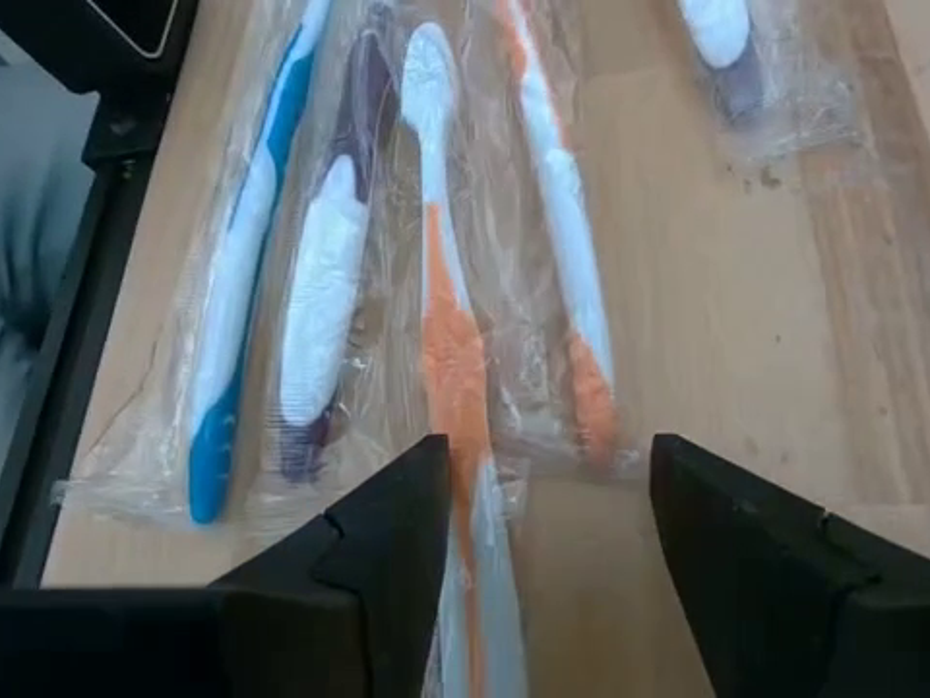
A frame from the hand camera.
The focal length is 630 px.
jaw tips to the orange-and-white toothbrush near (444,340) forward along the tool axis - 2.3 cm.
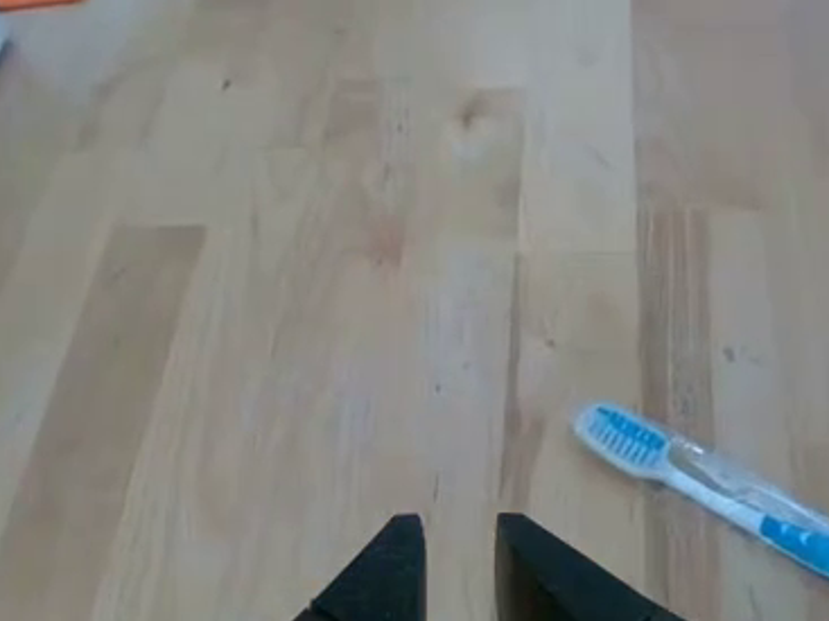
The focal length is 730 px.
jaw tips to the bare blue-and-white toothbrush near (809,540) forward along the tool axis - 10.2 cm.
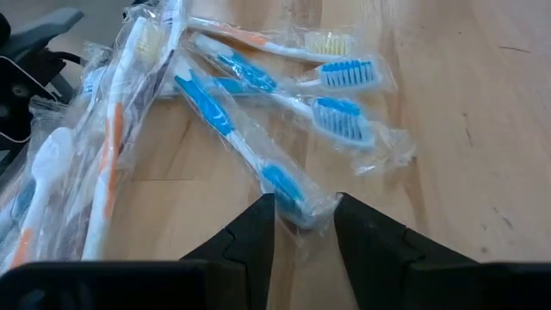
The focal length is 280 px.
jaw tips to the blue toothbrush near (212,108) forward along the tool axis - 5.0 cm.
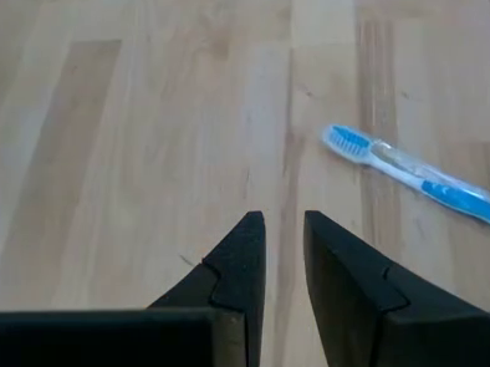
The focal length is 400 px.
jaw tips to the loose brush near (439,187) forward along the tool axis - 11.6 cm.
